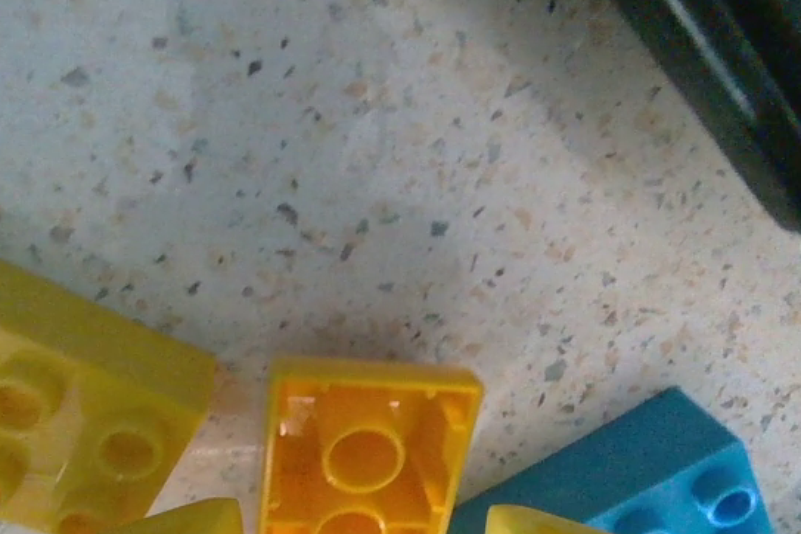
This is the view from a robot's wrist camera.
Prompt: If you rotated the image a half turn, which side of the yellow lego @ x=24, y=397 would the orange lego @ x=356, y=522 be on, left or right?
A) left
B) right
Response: A

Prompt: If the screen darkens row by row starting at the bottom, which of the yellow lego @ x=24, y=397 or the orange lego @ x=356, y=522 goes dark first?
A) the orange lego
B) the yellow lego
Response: A

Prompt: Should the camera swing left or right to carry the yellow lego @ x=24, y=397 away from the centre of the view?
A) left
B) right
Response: B

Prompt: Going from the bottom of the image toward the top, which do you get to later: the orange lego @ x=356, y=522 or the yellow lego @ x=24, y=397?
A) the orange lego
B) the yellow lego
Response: B

